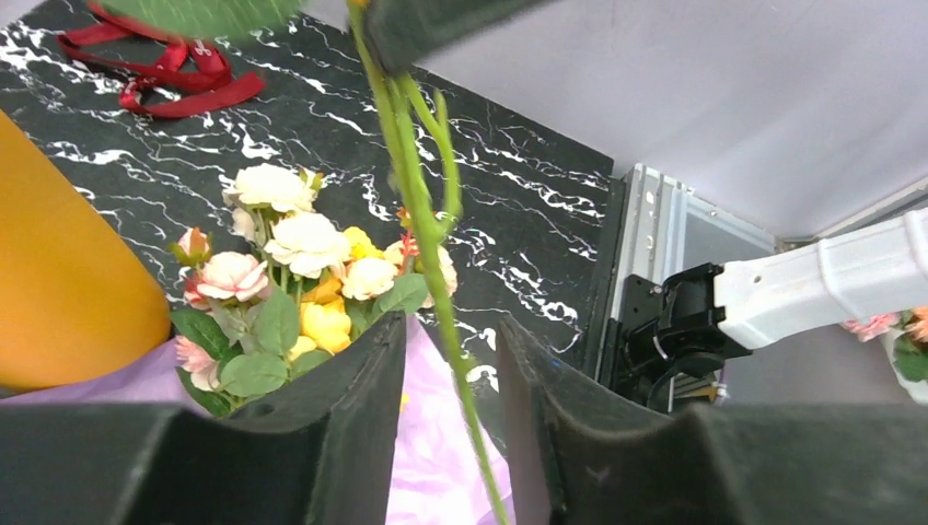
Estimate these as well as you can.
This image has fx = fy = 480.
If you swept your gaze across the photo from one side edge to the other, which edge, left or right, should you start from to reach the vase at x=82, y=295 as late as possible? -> right
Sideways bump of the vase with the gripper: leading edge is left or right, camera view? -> left
